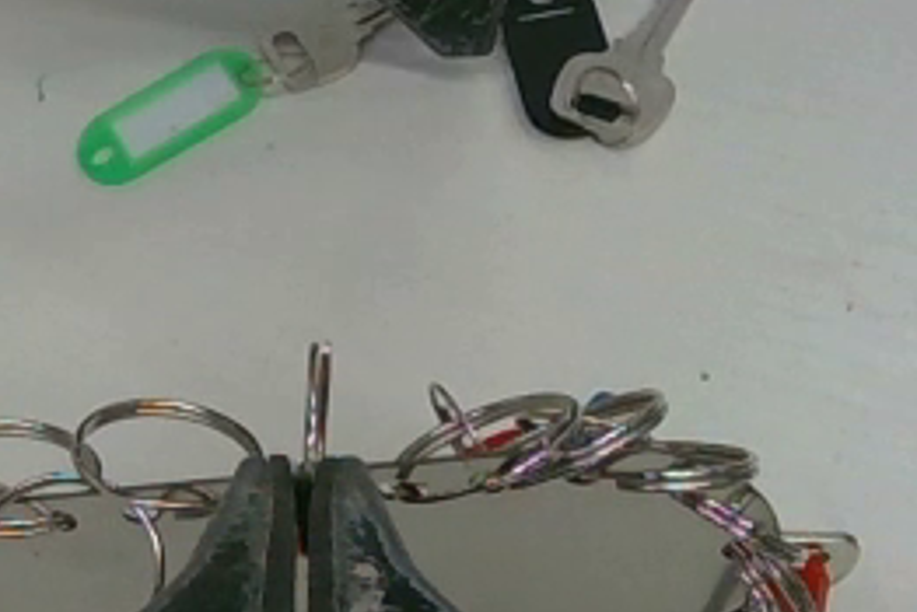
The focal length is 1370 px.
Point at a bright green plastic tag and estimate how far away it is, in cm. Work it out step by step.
Pixel: (201, 99)
Endpoints: (81, 167), (260, 65)
Size in pixels = sqrt((260 - 81)**2 + (167 - 65)**2) = 206 px
True size ~ 4.9 cm
Depth = focal length * true size / size in pixels = 1370 * 4.9 / 206 = 32.6 cm
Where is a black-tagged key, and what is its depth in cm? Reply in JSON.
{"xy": [551, 22], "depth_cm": 30.9}
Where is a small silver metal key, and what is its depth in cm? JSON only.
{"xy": [621, 92], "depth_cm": 29.2}
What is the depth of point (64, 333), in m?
0.299
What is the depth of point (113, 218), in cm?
31.3
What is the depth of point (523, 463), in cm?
15.9
